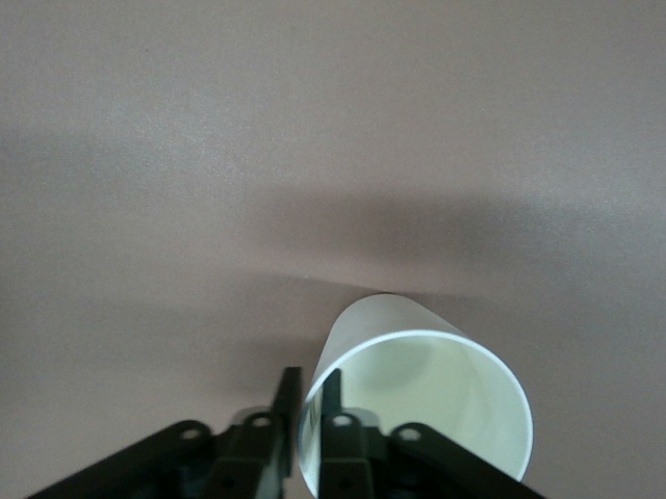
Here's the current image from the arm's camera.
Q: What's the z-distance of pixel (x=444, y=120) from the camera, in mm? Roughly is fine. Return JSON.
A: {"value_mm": 194}
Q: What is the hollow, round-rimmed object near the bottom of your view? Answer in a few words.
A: A plain white cup
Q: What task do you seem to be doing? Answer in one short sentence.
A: I seem to be gripping a white cup by its rim to pick it up or put it down.
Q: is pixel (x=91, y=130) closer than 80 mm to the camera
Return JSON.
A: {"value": false}
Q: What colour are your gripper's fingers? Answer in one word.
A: Black
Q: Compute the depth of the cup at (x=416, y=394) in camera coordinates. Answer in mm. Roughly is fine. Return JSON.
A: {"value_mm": 204}
